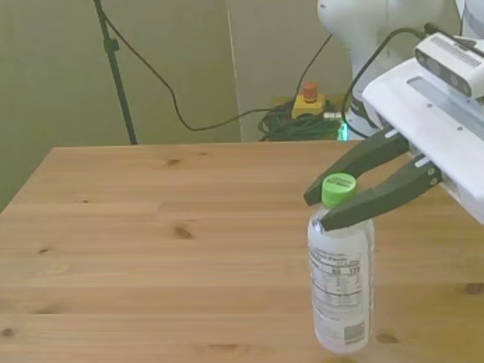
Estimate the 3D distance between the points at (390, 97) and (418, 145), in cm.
7.6
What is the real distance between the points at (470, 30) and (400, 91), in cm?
9.9
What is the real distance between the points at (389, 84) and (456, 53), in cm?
6.8
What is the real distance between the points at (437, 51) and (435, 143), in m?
0.113
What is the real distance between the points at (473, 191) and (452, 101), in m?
0.112
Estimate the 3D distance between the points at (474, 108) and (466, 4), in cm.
12.2
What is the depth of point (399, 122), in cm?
48.1
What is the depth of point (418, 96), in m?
0.496
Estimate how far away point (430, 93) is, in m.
0.497
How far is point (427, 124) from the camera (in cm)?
46.5
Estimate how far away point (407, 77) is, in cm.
52.2
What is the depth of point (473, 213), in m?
0.415
